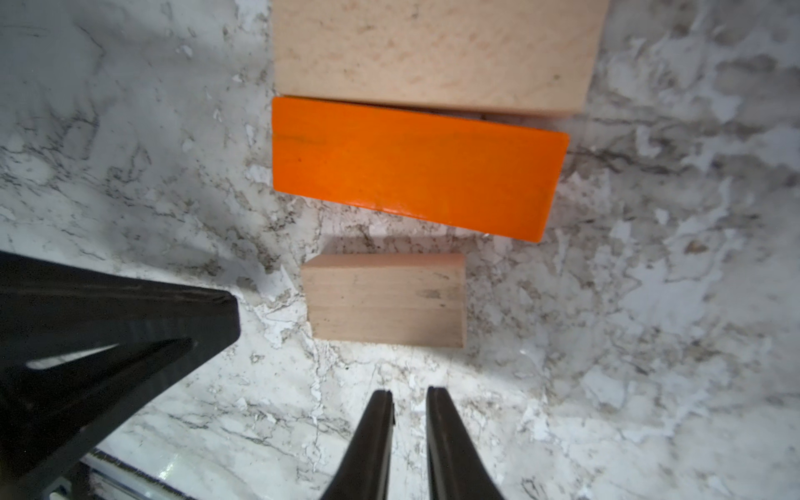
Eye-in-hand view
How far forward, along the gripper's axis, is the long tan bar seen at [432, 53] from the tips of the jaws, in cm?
2.6 cm.
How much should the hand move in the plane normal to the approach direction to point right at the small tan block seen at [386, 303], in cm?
0.6 cm to the left; 2.9 cm up.
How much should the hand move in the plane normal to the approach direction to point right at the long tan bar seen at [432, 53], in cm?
0.7 cm to the right; 9.8 cm up.
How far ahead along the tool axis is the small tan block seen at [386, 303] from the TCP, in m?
0.016 m.
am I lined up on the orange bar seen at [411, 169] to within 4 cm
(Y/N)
N.
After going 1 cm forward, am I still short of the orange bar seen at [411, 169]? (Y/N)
Y.
